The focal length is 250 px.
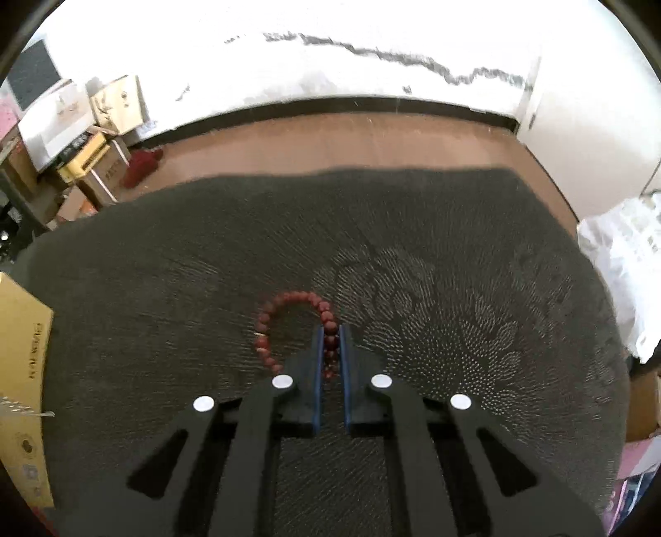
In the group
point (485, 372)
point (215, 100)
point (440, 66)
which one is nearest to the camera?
point (485, 372)

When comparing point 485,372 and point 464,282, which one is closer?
point 485,372

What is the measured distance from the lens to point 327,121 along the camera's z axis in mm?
1156

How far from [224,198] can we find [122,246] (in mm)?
138

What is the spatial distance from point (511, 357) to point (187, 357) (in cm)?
23.3

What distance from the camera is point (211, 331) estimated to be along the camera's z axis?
0.164m

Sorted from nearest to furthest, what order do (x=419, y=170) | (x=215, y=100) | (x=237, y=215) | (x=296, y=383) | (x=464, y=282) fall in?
1. (x=296, y=383)
2. (x=464, y=282)
3. (x=237, y=215)
4. (x=419, y=170)
5. (x=215, y=100)

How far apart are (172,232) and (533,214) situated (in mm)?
382

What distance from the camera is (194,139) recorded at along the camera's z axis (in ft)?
3.984

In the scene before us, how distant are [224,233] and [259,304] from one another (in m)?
0.081

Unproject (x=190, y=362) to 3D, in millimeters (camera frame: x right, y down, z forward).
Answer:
(-101, 65, 152)

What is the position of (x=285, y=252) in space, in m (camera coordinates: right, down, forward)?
(-0.036, -0.015, 0.194)

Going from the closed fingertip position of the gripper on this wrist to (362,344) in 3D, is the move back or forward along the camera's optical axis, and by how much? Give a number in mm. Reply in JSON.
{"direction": "forward", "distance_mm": 26}

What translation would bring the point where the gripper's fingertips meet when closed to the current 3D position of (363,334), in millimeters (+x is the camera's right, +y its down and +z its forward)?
(19, 4, 29)

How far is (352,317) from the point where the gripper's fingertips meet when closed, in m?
0.038

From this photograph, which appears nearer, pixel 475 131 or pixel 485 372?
pixel 485 372

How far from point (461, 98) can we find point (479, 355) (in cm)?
151.6

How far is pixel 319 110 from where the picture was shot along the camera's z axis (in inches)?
46.45

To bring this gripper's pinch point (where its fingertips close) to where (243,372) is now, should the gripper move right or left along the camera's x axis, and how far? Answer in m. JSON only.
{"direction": "left", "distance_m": 0.058}

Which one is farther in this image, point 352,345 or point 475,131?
point 475,131

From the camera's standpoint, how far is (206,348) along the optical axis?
157 mm

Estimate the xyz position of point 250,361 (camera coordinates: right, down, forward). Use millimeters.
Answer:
(-53, 59, 152)

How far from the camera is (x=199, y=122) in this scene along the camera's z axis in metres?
1.147

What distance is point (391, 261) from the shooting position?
0.185m

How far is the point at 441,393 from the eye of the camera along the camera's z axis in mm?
135

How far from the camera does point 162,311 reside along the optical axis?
0.172 m

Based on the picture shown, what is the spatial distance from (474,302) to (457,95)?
1466 mm
